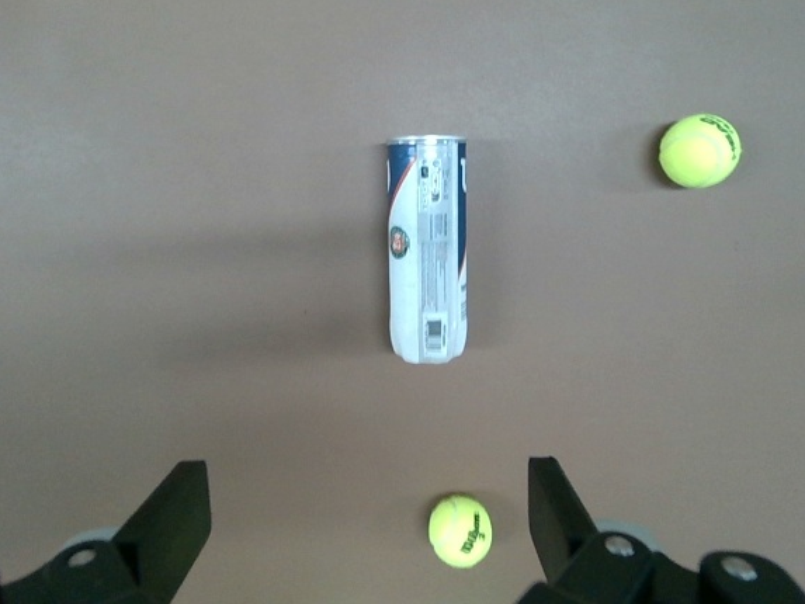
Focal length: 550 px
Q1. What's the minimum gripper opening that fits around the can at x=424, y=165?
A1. 7 centimetres.

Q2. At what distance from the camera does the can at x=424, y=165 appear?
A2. 48 centimetres.

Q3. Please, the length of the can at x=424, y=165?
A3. 21 centimetres.

